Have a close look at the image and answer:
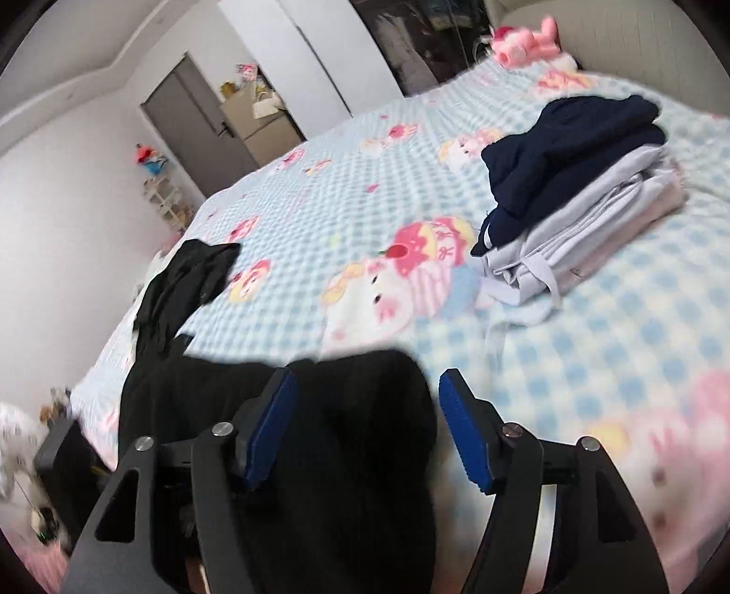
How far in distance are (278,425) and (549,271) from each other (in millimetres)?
201

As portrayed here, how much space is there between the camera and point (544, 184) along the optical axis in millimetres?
173

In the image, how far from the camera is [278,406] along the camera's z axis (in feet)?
0.31

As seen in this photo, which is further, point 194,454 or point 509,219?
point 509,219

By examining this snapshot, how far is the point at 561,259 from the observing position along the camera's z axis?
17.6cm

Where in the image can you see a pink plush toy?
(527,43)

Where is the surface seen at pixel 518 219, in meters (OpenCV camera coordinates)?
(0.119, -0.061, 0.194)

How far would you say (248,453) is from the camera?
6.5 centimetres

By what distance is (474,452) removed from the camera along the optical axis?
0.07m

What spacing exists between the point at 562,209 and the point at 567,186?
0.02 metres

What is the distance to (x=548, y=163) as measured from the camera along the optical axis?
0.16m

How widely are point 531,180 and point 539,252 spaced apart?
56mm

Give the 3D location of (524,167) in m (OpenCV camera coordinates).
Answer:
(0.121, -0.099, 0.177)

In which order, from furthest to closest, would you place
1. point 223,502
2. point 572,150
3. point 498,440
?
1. point 572,150
2. point 498,440
3. point 223,502

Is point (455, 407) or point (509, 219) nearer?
point (455, 407)

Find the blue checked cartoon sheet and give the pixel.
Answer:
(365,182)

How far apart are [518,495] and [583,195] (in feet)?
0.67

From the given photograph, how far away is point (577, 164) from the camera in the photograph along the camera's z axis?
153 mm

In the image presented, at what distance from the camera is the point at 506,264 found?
0.21 meters
